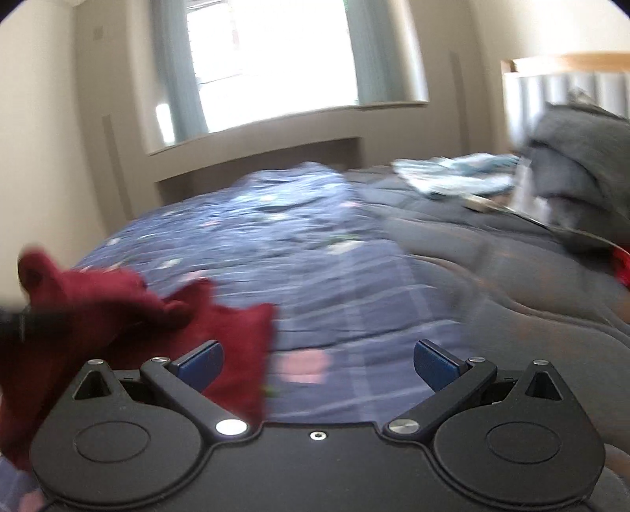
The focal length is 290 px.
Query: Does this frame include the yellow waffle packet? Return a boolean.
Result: False
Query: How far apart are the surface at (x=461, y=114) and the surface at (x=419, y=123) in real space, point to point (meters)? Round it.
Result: 0.3 m
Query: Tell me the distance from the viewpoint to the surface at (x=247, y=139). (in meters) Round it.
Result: 1.6 m
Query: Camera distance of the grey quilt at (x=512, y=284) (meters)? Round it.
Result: 0.3 m
